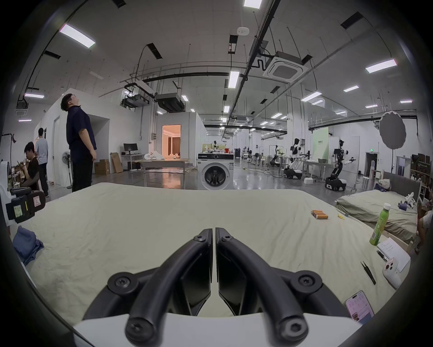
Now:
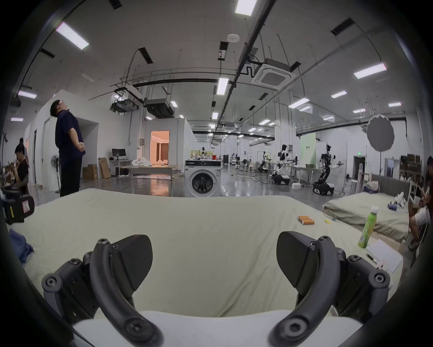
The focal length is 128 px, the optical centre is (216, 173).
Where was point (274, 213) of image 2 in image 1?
[288, 207]
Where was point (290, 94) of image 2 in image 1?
[302, 88]
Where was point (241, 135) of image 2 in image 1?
[253, 128]
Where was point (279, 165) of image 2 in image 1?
[292, 159]
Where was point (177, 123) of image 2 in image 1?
[188, 117]
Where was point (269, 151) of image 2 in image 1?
[282, 145]
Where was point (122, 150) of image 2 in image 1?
[133, 145]
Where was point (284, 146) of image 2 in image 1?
[297, 140]
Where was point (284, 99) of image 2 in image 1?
[297, 92]
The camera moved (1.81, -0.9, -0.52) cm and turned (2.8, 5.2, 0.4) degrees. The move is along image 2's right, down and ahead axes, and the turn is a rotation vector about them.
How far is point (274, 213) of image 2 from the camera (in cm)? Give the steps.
In image 1: (288, 207)
Lens distortion: too large to triangulate
Depth by eye: about 70.5 cm
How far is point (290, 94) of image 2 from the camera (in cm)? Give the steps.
In image 1: (302, 88)
Lens distortion: too large to triangulate
Depth by eye: about 603.3 cm
